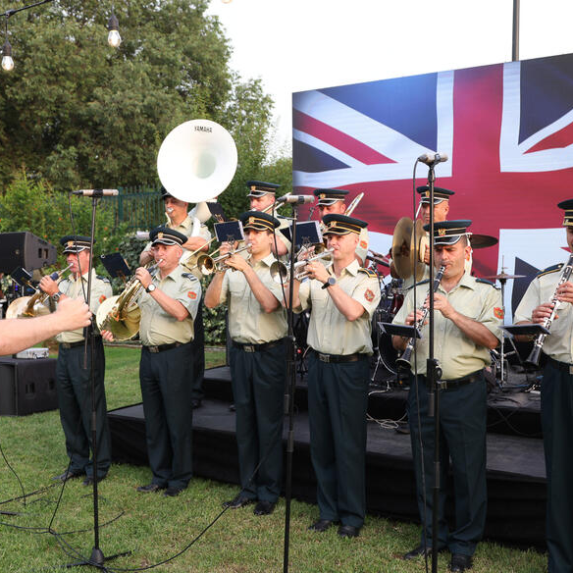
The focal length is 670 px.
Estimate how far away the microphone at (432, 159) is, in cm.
274.2
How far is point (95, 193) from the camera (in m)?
3.85
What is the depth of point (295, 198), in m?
3.43
